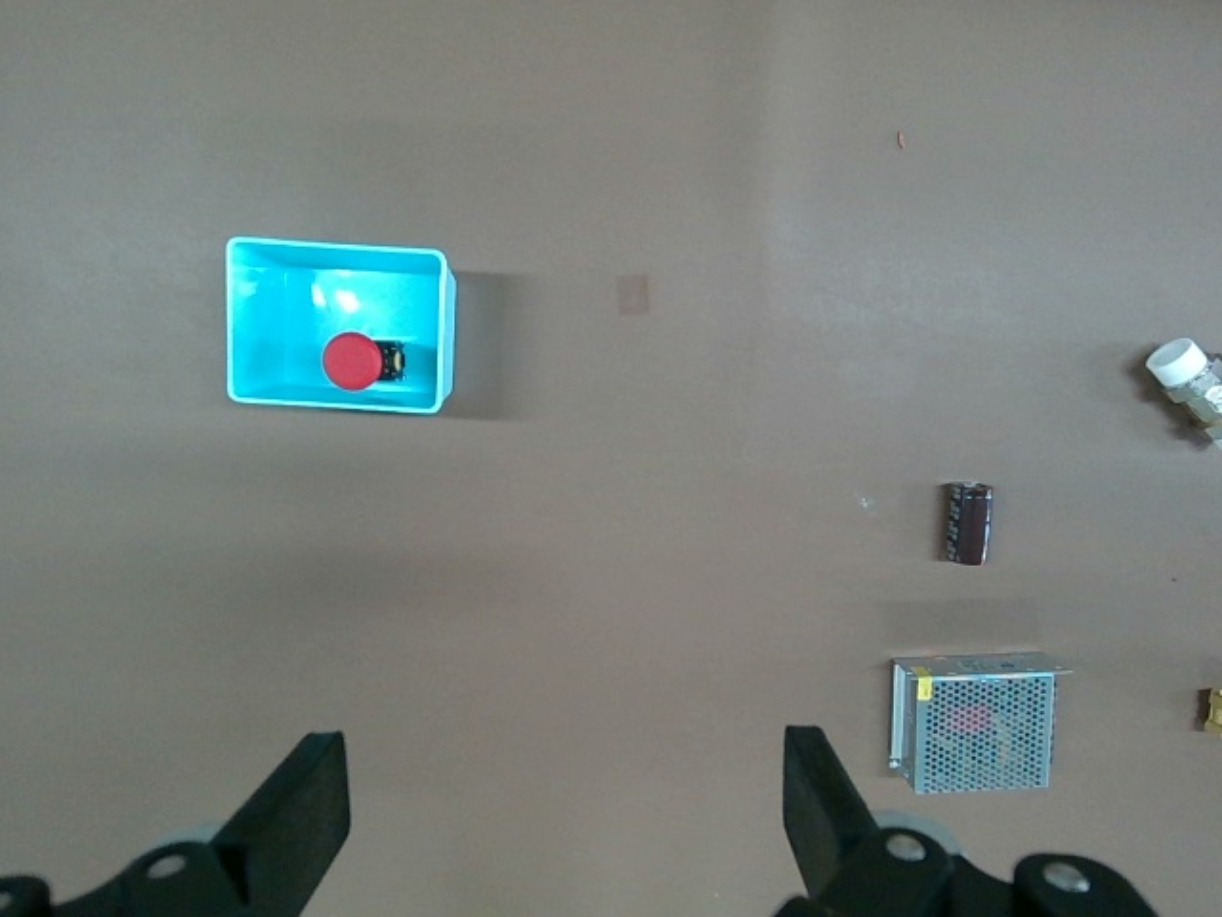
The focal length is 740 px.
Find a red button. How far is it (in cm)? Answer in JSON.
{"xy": [350, 358], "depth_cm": 48.8}
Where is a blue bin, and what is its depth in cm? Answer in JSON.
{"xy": [298, 295], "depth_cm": 55.7}
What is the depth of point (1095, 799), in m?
0.631
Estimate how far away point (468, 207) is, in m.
0.551
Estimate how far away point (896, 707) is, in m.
0.607
